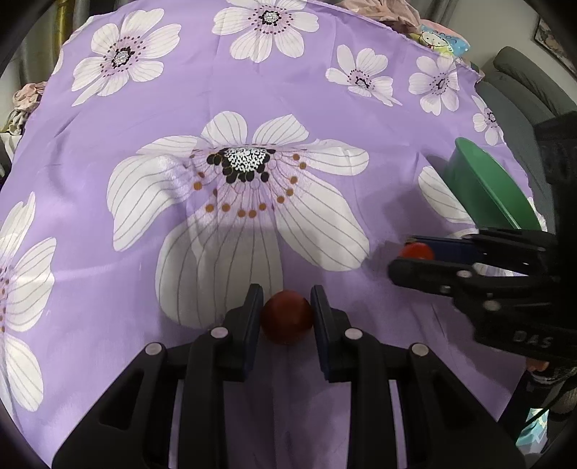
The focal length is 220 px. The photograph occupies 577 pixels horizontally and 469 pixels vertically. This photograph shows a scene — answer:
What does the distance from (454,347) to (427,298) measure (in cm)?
5.4

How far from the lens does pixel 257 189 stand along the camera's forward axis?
0.161m

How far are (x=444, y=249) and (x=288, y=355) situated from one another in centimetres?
12.2

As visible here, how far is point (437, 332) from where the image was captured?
13.9 centimetres

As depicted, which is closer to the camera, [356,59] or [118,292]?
[118,292]

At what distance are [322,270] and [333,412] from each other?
3.84 inches

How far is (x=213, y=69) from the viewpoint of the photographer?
31.7 centimetres

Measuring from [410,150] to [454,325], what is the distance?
0.208 metres

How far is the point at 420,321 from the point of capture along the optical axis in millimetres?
143

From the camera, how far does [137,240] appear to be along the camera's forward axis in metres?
0.113

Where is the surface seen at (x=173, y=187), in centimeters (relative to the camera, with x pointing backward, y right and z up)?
(-13.1, -7.8, 3.2)

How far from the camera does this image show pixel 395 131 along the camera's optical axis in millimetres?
309

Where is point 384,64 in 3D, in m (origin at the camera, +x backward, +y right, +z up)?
(-0.451, 0.275, 0.496)

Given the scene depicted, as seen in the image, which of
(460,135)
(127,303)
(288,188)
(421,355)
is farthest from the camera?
(460,135)

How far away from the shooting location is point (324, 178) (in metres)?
0.180

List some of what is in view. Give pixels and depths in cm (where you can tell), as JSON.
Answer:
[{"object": "dark red tomato", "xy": [287, 318], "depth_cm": 10.1}, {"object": "grey sofa", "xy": [523, 97]}, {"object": "green bowl", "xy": [487, 191]}, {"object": "purple flowered cloth", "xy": [180, 108], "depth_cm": 23.2}]

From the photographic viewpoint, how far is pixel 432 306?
15.3 centimetres

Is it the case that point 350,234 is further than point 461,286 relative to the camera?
Yes
